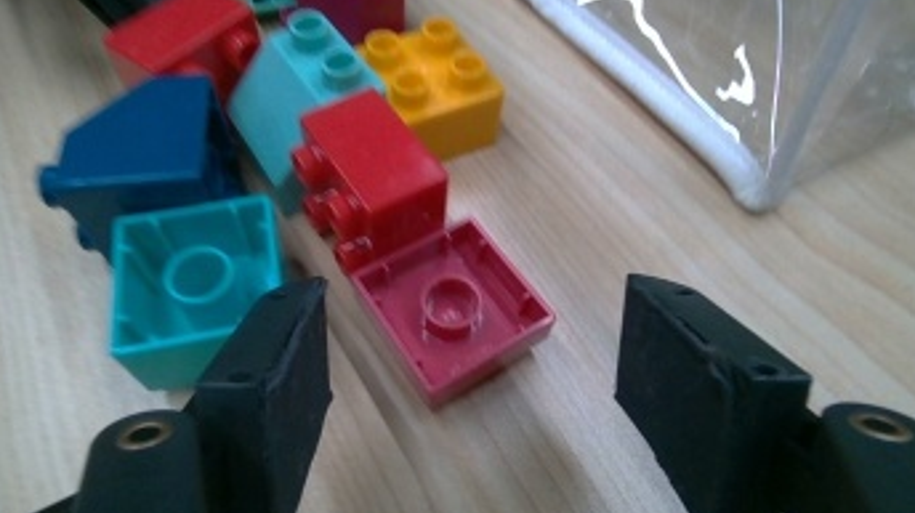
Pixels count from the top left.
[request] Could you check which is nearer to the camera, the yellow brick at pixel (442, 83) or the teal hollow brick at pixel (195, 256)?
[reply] the teal hollow brick
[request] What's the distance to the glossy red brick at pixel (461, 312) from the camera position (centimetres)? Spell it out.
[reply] thirteen centimetres
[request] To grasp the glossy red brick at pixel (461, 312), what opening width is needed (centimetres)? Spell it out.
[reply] three centimetres
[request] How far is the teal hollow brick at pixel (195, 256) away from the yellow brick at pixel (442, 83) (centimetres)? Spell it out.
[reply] eight centimetres
